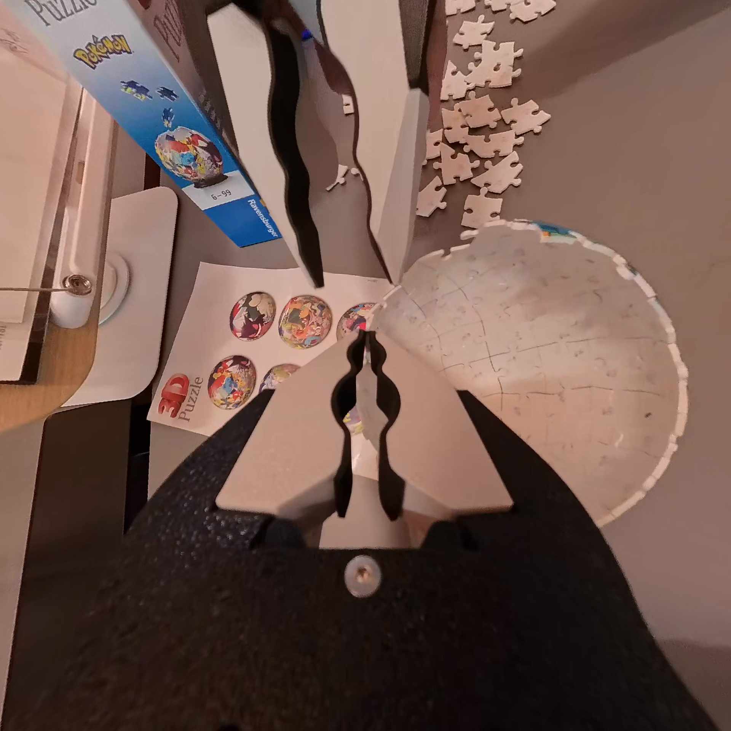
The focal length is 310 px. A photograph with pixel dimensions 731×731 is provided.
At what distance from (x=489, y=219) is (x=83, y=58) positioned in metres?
0.248

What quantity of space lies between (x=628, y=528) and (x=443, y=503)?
17.7 cm

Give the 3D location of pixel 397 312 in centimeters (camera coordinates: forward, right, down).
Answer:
(17.4, 1.8, -3.0)

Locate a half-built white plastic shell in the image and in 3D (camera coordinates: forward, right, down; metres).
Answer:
[553, 356], at (0.165, 0.101, -0.005)

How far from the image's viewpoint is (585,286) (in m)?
0.127

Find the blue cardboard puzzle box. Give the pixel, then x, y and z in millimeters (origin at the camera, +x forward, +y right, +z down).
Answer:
[178, 130], at (182, -111, -139)

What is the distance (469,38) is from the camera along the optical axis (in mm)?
283

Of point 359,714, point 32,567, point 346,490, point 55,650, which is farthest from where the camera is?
point 32,567

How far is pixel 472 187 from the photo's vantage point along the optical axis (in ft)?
0.811

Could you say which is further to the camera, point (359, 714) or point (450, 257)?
point (450, 257)

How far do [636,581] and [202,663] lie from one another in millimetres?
220

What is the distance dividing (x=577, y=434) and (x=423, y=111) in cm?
15.2

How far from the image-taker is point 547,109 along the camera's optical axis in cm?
24.9

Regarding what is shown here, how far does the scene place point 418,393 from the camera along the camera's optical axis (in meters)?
0.096

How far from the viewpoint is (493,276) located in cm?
15.3

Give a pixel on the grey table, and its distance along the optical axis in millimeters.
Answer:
(652, 158), 220 millimeters

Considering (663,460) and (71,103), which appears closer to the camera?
(663,460)

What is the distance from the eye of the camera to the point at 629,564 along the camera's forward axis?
16.6cm

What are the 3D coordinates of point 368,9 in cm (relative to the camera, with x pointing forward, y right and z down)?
(9.0, 0.1, -10.5)

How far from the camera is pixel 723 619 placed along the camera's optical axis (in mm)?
153
